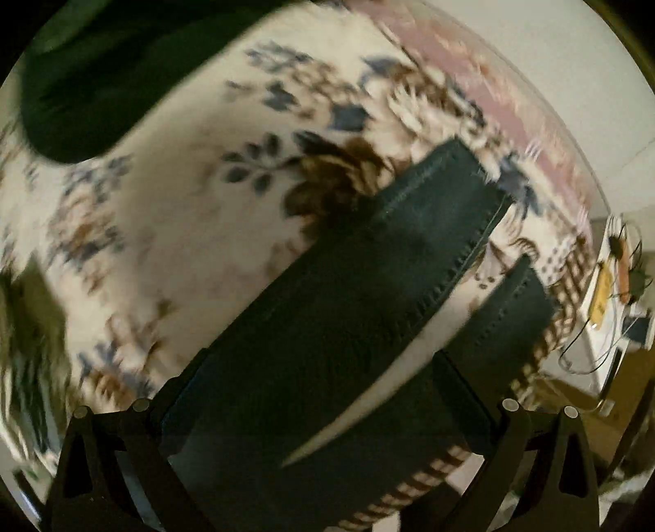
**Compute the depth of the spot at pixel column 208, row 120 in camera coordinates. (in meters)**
roughly 0.154 meters

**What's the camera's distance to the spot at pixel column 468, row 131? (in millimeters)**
roughly 183 millimeters

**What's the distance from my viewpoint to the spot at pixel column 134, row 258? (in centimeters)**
roughly 14.8 centimeters

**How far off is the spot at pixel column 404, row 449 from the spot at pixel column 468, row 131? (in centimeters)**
roughly 29.3 centimeters

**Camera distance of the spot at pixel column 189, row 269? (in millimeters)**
roughly 154 millimeters

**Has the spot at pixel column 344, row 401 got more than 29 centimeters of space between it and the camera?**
nope

